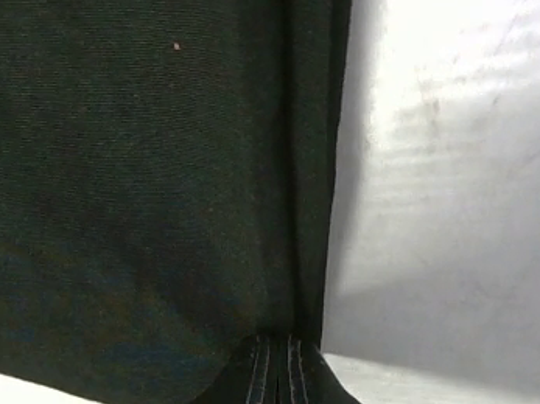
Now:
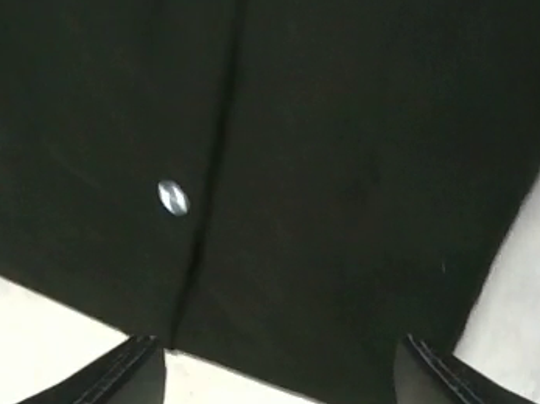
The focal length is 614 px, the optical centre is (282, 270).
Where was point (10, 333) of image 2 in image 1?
out of view
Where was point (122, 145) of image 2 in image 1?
out of view
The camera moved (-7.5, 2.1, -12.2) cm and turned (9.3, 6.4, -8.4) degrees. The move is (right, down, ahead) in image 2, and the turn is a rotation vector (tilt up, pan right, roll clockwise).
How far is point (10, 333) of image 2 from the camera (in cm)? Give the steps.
Match in image 1: out of view, so can't triangulate
Estimated depth ~ 35.4 cm
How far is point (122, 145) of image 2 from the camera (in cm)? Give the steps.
Match in image 1: out of view, so can't triangulate
Estimated depth ~ 27.2 cm
